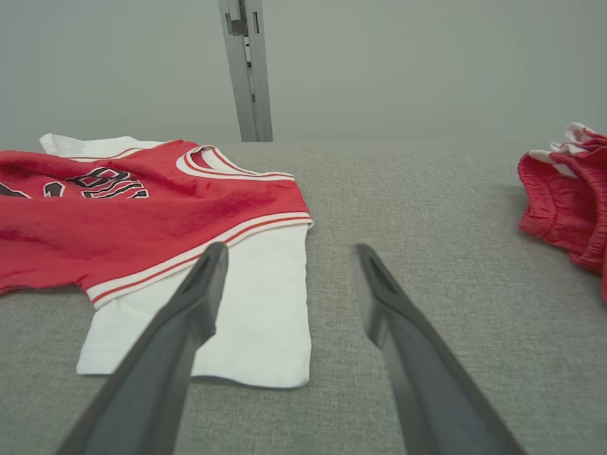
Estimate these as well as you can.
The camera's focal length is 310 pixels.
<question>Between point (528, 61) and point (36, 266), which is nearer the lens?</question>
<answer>Point (36, 266).</answer>
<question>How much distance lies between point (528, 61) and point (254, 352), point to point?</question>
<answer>Approximately 72.1 centimetres.</answer>
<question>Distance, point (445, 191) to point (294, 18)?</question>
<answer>Approximately 46.7 centimetres.</answer>
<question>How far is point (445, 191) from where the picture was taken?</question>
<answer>Approximately 29.6 centimetres.</answer>
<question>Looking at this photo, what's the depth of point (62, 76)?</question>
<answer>Approximately 63.1 centimetres.</answer>
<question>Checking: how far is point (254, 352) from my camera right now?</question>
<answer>Approximately 17.4 centimetres.</answer>
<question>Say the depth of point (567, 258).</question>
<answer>Approximately 22.9 centimetres.</answer>
